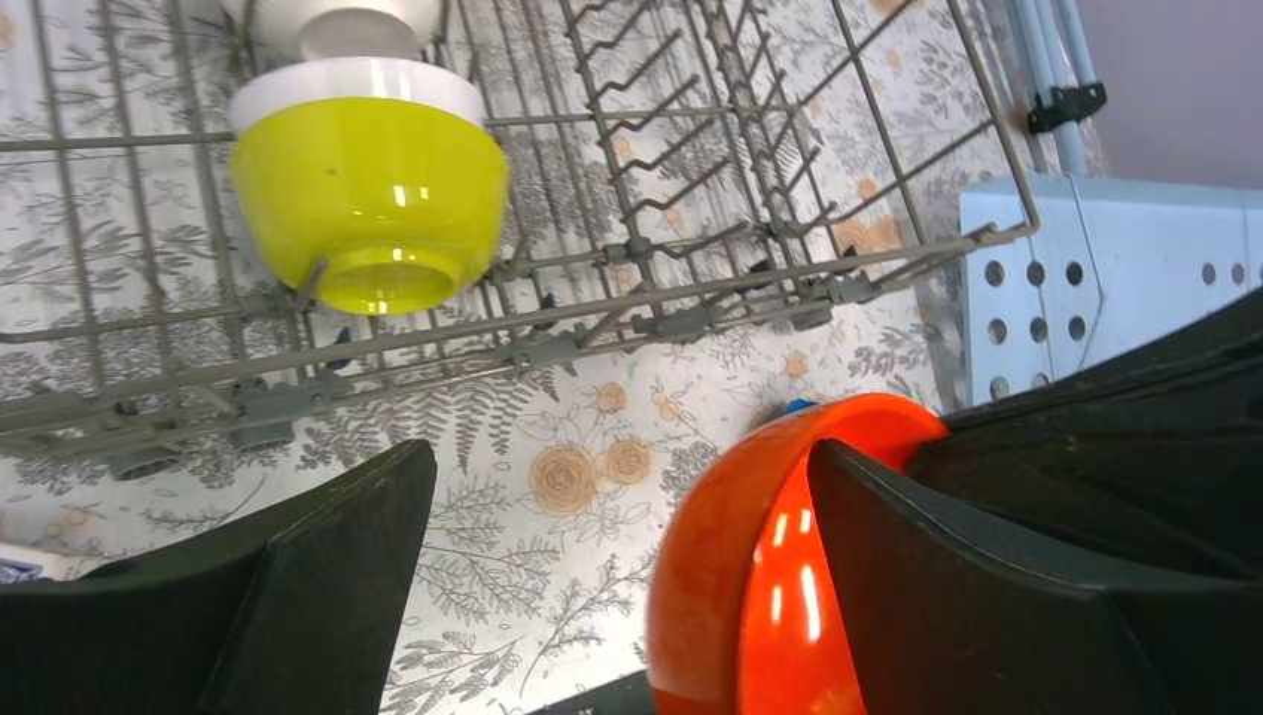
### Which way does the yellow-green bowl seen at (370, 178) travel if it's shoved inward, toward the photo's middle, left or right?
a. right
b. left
a

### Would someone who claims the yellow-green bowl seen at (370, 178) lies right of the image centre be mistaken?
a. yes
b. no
a

